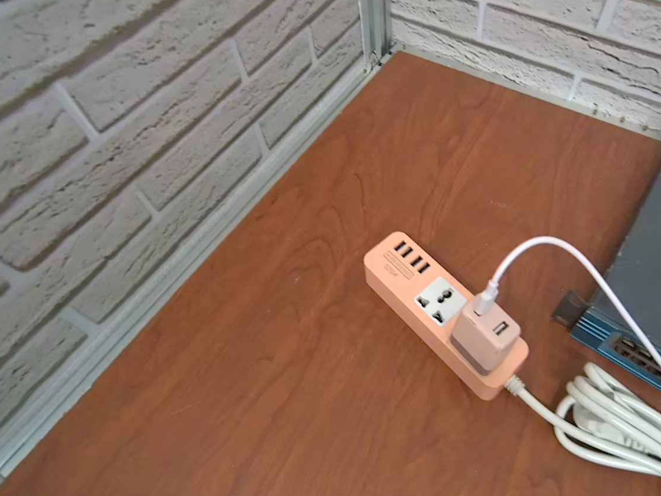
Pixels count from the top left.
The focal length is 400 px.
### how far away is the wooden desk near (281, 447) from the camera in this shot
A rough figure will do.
About 310 mm.

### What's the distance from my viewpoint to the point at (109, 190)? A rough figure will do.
About 396 mm.

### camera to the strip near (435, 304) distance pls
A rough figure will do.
About 318 mm.

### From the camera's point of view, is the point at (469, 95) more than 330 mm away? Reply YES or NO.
YES.

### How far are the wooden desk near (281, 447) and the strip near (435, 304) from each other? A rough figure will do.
About 161 mm.

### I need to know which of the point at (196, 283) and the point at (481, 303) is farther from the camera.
The point at (196, 283).

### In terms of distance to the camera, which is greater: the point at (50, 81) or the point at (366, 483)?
The point at (50, 81).

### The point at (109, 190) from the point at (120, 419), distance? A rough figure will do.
About 183 mm.

